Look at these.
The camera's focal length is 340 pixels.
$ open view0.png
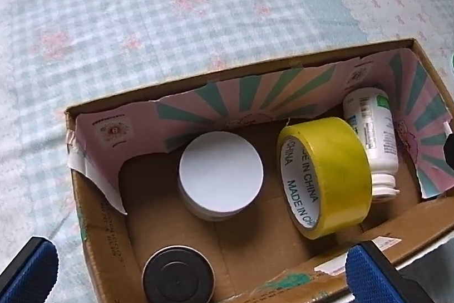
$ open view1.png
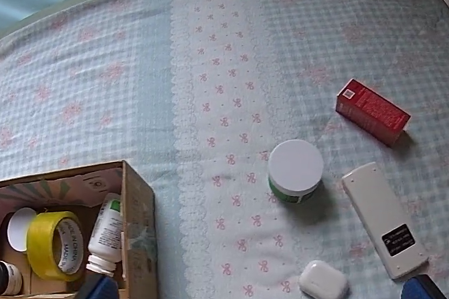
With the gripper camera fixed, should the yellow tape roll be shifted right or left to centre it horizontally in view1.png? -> right
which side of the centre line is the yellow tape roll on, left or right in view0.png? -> right
